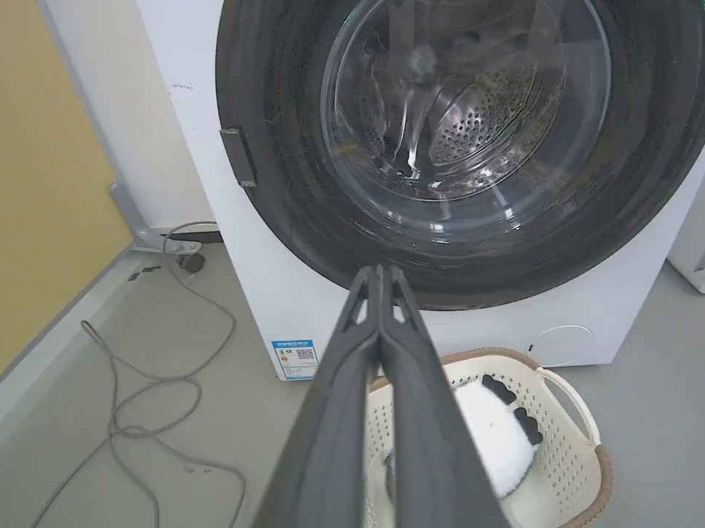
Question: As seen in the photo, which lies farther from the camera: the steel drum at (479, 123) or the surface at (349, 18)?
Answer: steel drum at (479, 123)

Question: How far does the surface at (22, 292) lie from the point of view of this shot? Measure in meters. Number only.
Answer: 0.793

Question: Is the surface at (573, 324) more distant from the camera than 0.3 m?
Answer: Yes

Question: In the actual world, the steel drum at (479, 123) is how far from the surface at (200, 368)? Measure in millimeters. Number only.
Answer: 717

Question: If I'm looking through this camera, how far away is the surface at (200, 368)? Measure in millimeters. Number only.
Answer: 788

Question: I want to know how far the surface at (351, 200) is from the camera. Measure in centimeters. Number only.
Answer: 44.8

